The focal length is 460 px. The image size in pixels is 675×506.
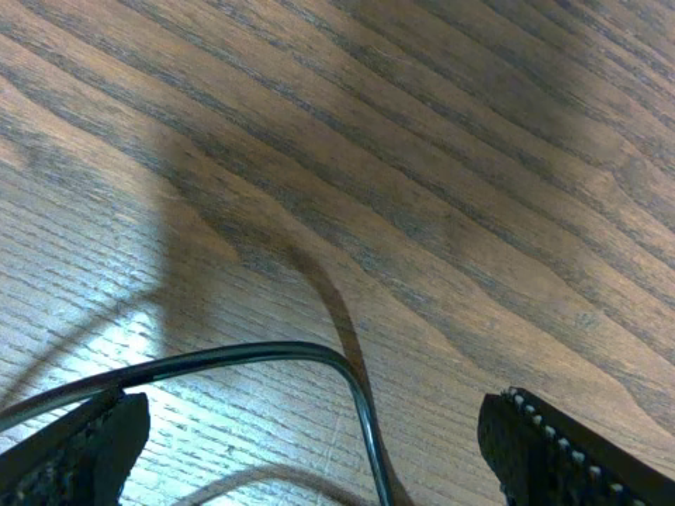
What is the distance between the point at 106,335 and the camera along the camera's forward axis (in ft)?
0.41

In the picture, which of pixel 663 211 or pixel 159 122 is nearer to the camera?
pixel 159 122

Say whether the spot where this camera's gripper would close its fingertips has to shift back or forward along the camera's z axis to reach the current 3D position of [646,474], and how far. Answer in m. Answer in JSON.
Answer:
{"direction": "back", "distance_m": 0.029}

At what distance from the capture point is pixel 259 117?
0.398ft

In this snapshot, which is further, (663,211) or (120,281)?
(663,211)

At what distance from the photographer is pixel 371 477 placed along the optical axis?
0.471ft

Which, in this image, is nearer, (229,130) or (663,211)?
(229,130)

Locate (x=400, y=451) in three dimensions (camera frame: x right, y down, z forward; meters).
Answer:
(0.019, 0.062, 0.143)

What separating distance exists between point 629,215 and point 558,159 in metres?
0.03

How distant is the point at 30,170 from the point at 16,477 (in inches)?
3.38

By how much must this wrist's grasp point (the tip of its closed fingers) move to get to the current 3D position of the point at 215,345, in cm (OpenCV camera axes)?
(-3.0, -0.7, 3.4)

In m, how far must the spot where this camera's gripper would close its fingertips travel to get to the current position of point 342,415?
0.05

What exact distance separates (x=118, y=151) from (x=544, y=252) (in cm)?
12.5

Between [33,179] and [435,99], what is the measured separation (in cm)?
11.0

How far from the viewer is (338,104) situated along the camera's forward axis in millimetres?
124

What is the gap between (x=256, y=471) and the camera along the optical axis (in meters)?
0.14

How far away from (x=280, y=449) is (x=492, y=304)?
0.255 feet

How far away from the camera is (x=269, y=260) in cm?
12.8

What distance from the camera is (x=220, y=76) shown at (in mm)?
118

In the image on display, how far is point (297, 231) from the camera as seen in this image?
128 mm

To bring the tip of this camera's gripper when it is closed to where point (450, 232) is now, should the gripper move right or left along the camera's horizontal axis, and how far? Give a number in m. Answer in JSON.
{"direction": "right", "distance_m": 0.038}

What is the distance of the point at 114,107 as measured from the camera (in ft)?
0.38

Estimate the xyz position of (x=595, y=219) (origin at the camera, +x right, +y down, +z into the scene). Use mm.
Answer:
(78, -10, 141)

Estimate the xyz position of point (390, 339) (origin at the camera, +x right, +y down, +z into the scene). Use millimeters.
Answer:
(15, 26, 137)

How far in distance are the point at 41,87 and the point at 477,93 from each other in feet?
0.38
